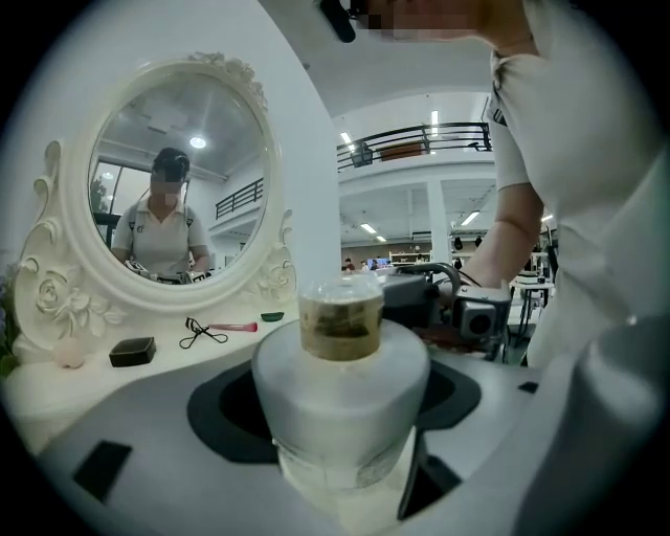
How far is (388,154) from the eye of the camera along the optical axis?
2604mm

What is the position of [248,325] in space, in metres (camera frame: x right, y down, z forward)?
(-0.164, 0.105, 0.268)

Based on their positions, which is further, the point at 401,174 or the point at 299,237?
the point at 401,174

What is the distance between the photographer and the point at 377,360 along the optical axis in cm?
7.2

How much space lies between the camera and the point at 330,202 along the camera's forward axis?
0.83 metres

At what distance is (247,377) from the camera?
7.0 centimetres

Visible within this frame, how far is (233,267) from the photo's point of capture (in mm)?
322

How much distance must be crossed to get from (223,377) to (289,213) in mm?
490

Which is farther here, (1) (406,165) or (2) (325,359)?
(1) (406,165)

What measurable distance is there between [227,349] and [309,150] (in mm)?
794

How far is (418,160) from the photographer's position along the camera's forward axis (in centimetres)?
213.1

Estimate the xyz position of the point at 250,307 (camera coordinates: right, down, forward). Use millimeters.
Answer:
(-212, 95, 362)

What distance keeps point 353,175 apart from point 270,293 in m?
2.92

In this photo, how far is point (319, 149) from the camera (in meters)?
0.72

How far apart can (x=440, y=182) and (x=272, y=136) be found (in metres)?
2.64

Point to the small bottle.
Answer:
(340,403)

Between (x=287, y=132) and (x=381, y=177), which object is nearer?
(x=287, y=132)

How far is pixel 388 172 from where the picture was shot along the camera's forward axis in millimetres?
2403
